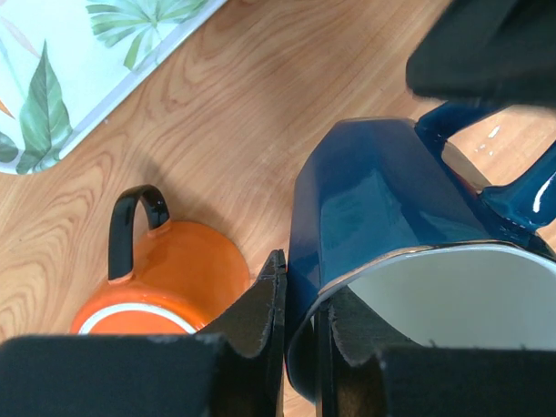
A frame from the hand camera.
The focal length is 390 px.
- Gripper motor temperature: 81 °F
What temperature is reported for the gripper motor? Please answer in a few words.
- 81 °F
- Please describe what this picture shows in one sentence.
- A black robotic gripper is at the rim of a dark blue mug above a wood-grain surface, with an orange mug and a leaf-patterned tray nearby.
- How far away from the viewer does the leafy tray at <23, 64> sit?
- 24.1 cm
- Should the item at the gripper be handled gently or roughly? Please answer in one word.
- Gently
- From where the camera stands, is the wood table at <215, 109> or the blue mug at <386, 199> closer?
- the blue mug
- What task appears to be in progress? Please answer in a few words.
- Grasping or moving a mug
